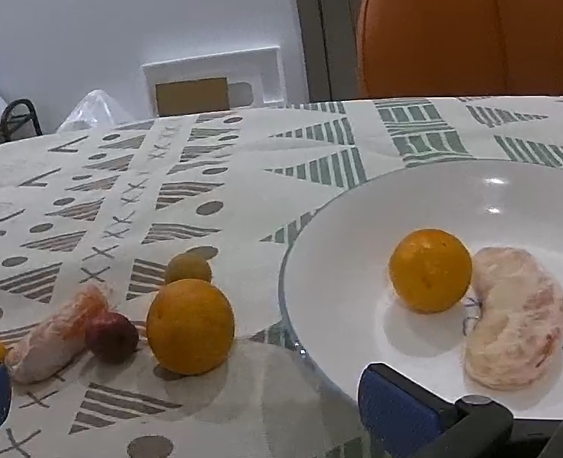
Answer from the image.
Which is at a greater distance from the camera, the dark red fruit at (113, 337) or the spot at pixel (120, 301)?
From the camera's viewpoint, the farther of the dark red fruit at (113, 337) and the spot at pixel (120, 301) is the spot at pixel (120, 301).
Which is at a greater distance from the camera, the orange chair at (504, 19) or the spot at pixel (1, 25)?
From the camera's viewpoint, the farther of the orange chair at (504, 19) and the spot at pixel (1, 25) is the spot at pixel (1, 25).
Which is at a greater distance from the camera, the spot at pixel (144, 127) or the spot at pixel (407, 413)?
From the camera's viewpoint, the farther of the spot at pixel (144, 127) and the spot at pixel (407, 413) is the spot at pixel (144, 127).
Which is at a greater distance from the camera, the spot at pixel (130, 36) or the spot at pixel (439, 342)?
From the camera's viewpoint, the farther of the spot at pixel (130, 36) and the spot at pixel (439, 342) is the spot at pixel (130, 36).
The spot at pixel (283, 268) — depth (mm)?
From the viewpoint of this photo, the spot at pixel (283, 268) is 238 millimeters away.
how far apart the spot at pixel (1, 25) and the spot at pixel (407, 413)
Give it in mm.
From the spot at pixel (1, 25) to the spot at pixel (407, 413) it is 2052 millimeters.
